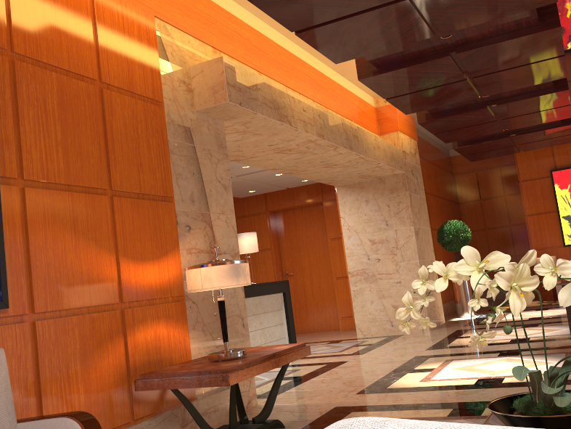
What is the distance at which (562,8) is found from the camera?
841 centimetres

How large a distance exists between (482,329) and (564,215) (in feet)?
18.6

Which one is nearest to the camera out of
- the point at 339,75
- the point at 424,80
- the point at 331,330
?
the point at 424,80

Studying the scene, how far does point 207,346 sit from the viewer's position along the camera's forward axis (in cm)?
541

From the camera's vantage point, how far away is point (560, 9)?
27.7 ft

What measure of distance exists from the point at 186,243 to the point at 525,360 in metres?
3.74

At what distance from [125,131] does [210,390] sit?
7.35 feet

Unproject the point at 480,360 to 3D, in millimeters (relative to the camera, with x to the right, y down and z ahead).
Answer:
(2111, 1577, 7009)

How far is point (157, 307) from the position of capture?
481 centimetres

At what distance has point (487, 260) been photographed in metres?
1.78

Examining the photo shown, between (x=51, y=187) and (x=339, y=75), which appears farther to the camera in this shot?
(x=339, y=75)

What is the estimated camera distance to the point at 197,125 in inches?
230

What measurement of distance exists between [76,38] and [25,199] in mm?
1316

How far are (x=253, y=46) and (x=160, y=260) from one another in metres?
3.23

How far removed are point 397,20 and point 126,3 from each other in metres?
2.39

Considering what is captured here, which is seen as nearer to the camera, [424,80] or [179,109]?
[179,109]

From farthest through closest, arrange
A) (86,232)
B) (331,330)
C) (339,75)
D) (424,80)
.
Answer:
(331,330) > (339,75) > (424,80) > (86,232)

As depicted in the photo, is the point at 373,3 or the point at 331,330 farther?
the point at 331,330

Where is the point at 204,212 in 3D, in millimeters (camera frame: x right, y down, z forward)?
(-724, -20, 5712)

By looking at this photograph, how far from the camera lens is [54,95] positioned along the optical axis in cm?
418

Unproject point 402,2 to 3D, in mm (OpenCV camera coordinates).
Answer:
(982, -1781, 5407)

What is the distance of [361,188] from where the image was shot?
11590mm

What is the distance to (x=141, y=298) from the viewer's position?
15.3 feet
